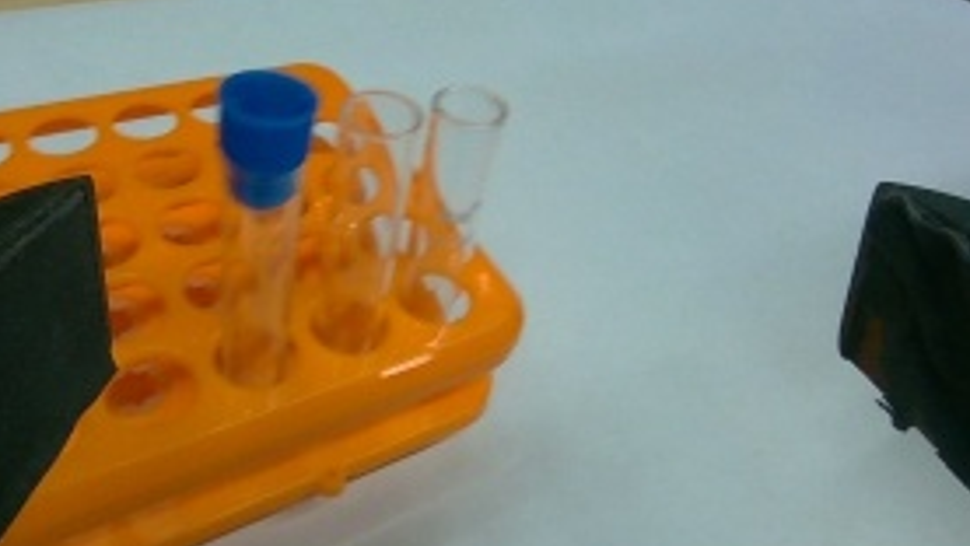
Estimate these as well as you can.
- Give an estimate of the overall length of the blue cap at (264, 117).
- approximately 0.9 inches
